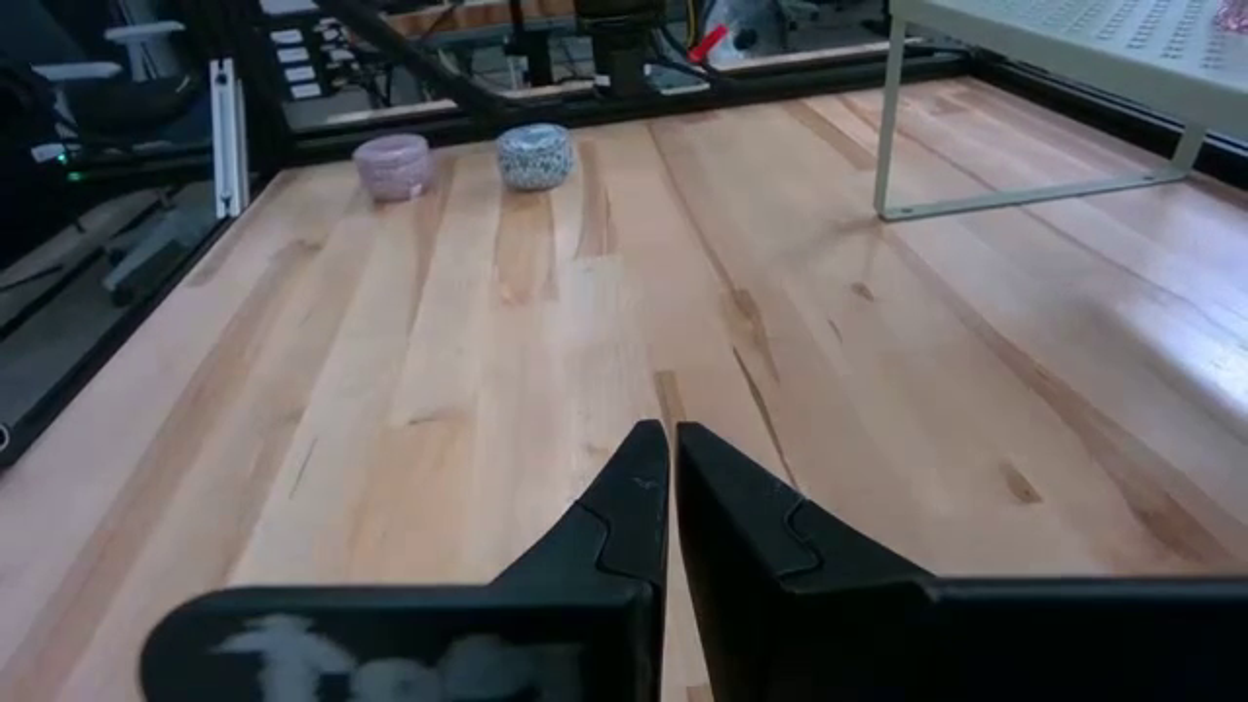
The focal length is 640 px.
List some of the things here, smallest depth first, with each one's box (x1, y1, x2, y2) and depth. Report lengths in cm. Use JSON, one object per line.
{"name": "blue patterned bowl", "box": [497, 123, 573, 191], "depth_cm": 50.4}
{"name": "pink bowl", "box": [353, 135, 433, 201], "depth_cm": 51.8}

